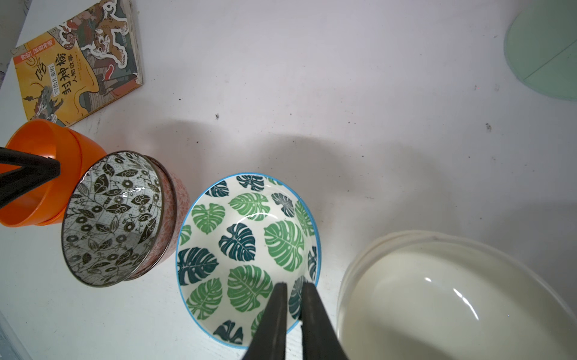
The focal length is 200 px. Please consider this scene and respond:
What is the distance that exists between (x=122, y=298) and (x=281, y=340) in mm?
300

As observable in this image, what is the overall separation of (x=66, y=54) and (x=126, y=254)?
362 millimetres

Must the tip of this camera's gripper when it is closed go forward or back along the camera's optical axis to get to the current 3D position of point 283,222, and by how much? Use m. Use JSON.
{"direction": "forward", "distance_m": 0.102}

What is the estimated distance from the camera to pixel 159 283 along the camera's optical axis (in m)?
0.248

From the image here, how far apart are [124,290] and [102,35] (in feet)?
1.226

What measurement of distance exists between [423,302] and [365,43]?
247mm

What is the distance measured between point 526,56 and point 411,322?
9.30 inches

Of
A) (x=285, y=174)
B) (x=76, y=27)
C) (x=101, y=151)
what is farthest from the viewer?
(x=76, y=27)

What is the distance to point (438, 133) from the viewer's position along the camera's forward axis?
0.201 meters

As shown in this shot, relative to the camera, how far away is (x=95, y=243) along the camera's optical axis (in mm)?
211

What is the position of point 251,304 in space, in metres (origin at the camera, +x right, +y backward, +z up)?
(-0.035, -0.178, -0.104)

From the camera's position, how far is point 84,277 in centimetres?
18.2

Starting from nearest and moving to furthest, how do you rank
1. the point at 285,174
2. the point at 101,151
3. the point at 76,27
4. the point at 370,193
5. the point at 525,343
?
the point at 525,343 < the point at 370,193 < the point at 285,174 < the point at 101,151 < the point at 76,27

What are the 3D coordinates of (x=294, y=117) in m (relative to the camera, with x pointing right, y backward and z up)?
(0.005, -0.241, 0.068)

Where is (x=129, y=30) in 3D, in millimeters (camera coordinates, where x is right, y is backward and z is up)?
(-255, -319, 218)

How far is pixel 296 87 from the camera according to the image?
247 mm

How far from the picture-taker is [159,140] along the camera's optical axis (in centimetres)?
28.3

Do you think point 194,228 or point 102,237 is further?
point 102,237

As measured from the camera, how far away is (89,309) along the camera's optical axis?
0.267 metres

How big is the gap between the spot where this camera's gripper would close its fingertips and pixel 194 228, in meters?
0.121

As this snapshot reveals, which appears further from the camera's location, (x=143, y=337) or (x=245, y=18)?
(x=245, y=18)

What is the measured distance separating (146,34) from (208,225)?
1.086 feet

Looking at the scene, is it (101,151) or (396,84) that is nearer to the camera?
(396,84)

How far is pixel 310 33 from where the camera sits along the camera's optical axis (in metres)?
0.254

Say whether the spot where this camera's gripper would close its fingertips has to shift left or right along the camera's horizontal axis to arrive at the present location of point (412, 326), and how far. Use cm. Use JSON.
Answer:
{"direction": "right", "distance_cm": 8.8}

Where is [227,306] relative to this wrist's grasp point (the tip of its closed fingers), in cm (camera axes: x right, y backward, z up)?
(-5.5, -7.9, -5.2)

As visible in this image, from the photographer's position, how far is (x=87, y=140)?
245 mm
